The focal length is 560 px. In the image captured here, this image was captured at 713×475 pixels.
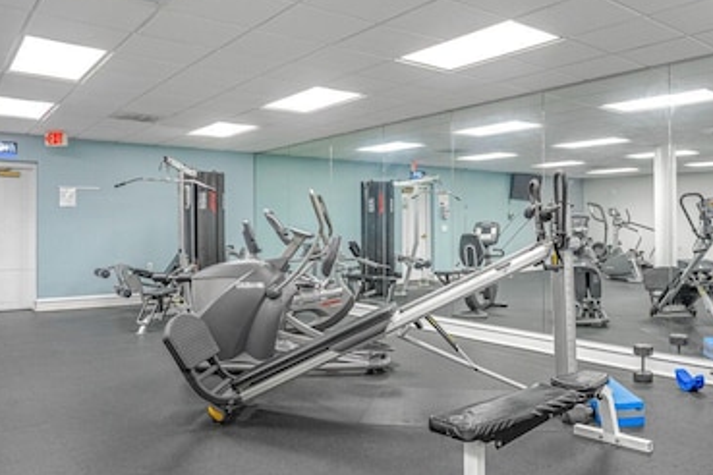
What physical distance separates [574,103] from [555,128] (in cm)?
128

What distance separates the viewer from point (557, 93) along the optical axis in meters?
5.61

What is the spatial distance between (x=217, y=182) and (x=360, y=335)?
19.3ft

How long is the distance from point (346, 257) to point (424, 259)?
1.29 metres

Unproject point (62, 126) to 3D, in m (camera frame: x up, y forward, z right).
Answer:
(1.54, 8.03, -3.92)

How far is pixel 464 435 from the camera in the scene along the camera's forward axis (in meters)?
2.20

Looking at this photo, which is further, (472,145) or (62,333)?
(472,145)

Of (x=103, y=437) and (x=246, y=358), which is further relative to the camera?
(x=246, y=358)

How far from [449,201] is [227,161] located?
13.4 ft

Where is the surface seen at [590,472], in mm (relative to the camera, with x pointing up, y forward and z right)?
(-1143, 2714, 1155)

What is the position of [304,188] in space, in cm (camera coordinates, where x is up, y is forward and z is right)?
(91, 1010, -87)

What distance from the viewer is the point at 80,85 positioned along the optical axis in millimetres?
5713

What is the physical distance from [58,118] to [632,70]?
677 cm

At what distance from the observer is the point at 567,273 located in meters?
3.00

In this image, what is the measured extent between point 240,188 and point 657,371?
25.6 feet

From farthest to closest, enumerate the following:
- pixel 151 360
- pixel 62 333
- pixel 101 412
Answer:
1. pixel 62 333
2. pixel 151 360
3. pixel 101 412

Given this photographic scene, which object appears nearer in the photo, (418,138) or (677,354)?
(677,354)

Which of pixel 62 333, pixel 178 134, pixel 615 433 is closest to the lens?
pixel 615 433

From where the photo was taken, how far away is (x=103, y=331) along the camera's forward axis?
7212 millimetres

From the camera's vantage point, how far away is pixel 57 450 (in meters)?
3.34

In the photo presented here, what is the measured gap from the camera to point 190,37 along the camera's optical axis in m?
4.20

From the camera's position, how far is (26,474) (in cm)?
305

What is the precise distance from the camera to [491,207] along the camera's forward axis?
38.5 feet
